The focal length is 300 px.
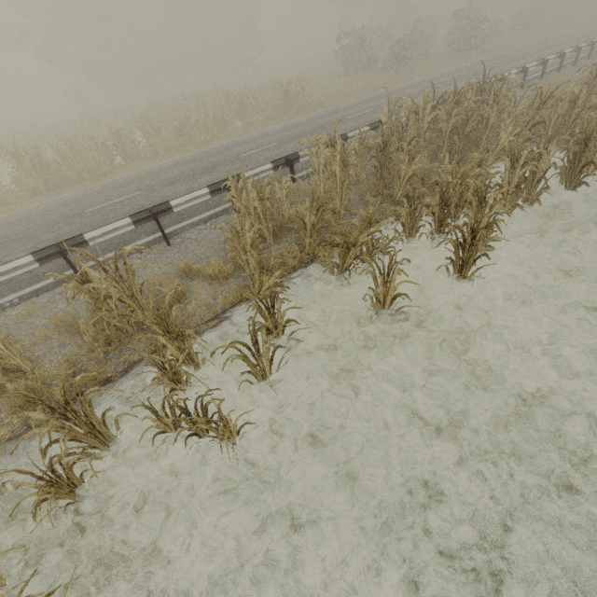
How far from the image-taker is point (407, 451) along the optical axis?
385cm

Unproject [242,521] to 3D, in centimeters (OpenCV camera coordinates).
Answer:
(-67, 265, 354)

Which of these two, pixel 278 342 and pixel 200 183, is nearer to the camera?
pixel 278 342

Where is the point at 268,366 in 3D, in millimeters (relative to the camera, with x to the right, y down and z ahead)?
(-428, 956, 4219)

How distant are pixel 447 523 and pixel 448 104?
9511 mm

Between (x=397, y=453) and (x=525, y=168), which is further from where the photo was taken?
(x=525, y=168)

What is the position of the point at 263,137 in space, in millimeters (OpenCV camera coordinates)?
(-1620, -7454, 13828)

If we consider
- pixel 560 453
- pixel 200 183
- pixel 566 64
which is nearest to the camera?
pixel 560 453

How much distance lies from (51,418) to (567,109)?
42.4ft

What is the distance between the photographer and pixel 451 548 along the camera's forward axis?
310cm

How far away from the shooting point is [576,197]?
7.24 meters

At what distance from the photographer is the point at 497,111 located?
340 inches

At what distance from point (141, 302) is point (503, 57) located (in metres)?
30.1

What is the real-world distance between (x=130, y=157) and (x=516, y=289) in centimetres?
1785

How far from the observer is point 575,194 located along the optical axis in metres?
7.33

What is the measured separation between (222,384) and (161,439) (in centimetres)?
116

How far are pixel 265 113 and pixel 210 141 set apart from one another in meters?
4.67

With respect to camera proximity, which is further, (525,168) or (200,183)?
(200,183)

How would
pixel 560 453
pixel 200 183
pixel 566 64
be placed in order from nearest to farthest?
1. pixel 560 453
2. pixel 200 183
3. pixel 566 64

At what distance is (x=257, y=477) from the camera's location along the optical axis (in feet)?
12.7

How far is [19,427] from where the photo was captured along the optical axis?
4285 mm

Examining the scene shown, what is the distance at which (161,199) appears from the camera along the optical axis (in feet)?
30.9
